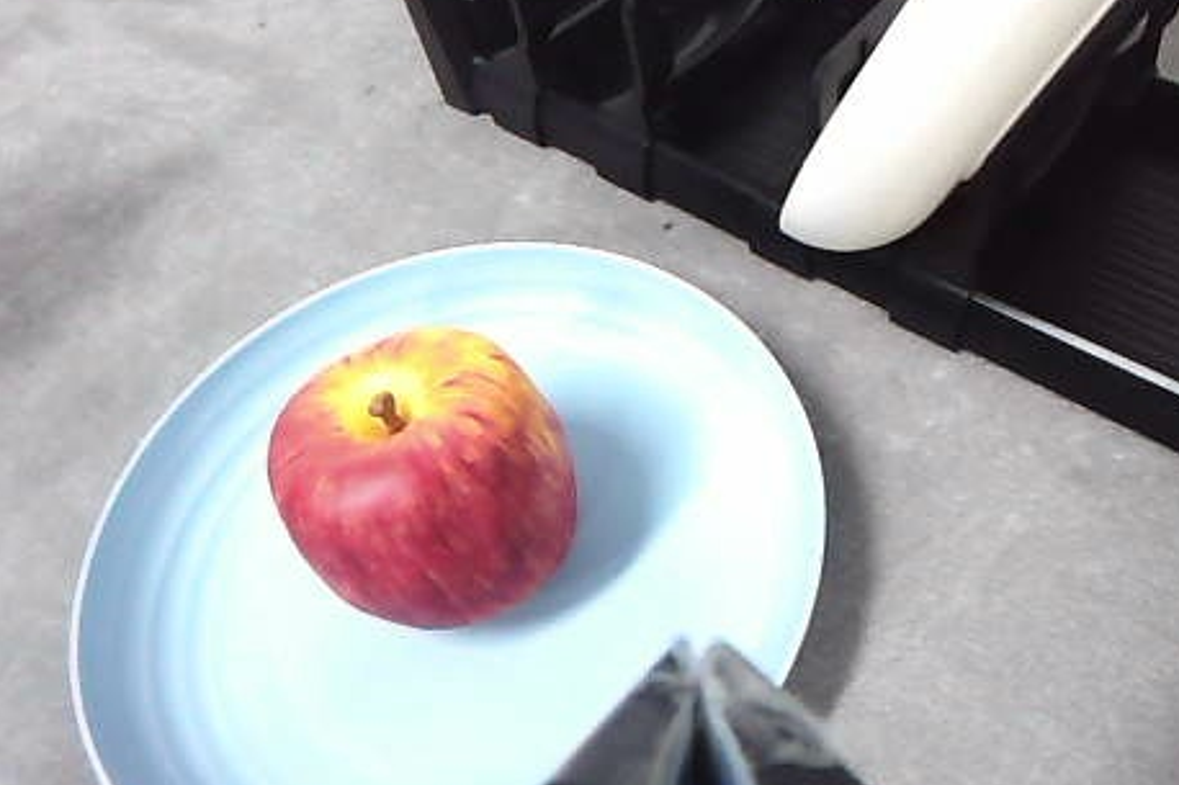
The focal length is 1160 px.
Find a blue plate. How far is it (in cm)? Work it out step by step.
Pixel: (683, 508)
Endpoints: (86, 744), (774, 360)
Apparent span = √((774 − 86)² + (744 − 360)²) = 788 px
True span ≈ 20.0 cm
Depth = focal length × true span ÷ apparent span = 1160 × 20.0 ÷ 788 = 29.4 cm
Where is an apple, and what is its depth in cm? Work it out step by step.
Pixel: (423, 477)
Endpoints: (356, 351), (499, 613)
Apparent span = √((499 − 356)² + (613 − 351)²) = 298 px
True span ≈ 7.4 cm
Depth = focal length × true span ÷ apparent span = 1160 × 7.4 ÷ 298 = 28.8 cm
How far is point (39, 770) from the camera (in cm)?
30.9
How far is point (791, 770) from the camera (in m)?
0.099
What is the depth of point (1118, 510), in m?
0.309
